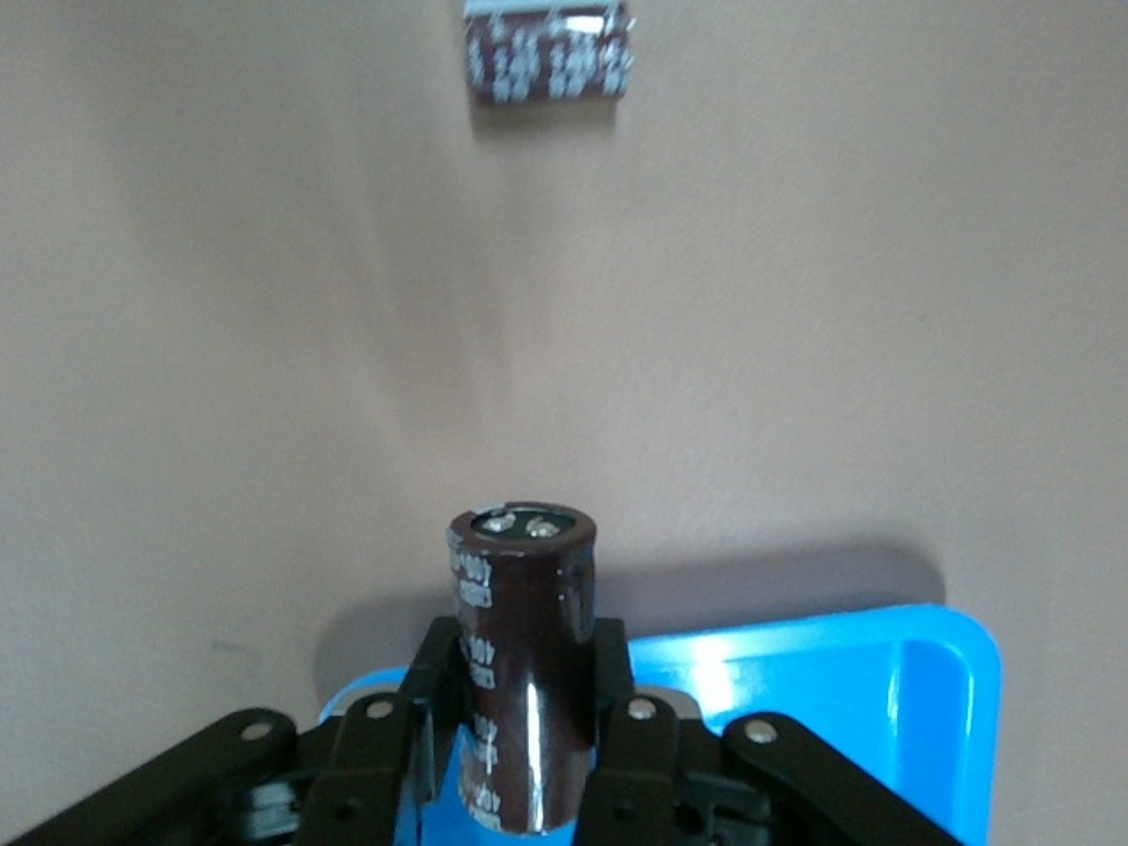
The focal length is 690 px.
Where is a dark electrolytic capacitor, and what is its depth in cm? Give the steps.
Pixel: (522, 563)
Edges: (469, 667), (591, 667)
Size in pixels = 591 − 469 = 122 px
True size ≈ 2.4 cm
Distance = focal length × true size ÷ size in pixels = 690 × 2.4 ÷ 122 = 13.6 cm
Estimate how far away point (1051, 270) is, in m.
0.248
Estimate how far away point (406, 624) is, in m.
0.274
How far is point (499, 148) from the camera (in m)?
0.226
